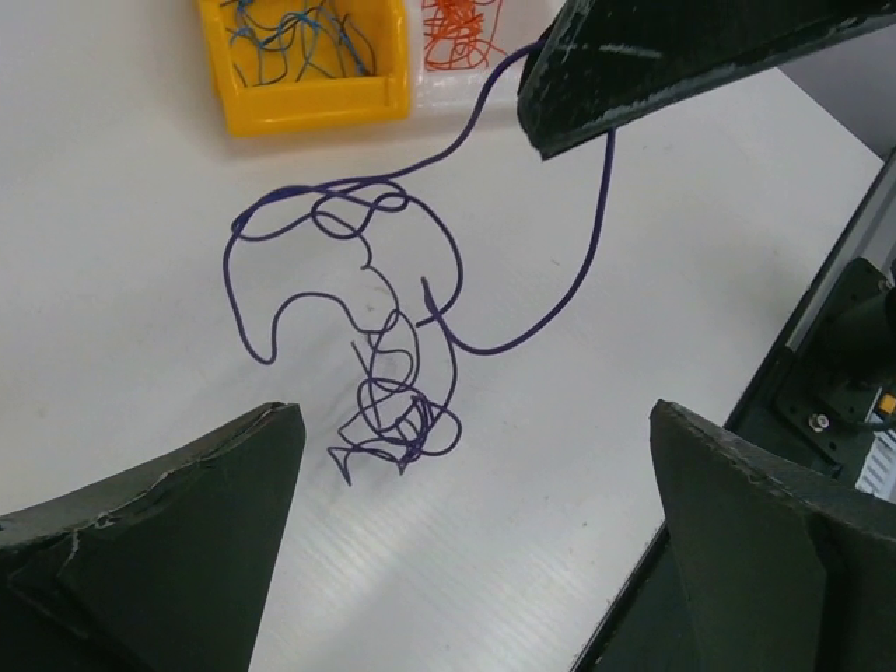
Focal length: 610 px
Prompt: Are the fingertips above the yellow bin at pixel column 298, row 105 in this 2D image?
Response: No.

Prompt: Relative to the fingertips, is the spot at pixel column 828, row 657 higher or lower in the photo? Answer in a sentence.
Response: The spot at pixel column 828, row 657 is lower in the photo.

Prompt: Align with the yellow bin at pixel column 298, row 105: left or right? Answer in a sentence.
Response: I'd say left.

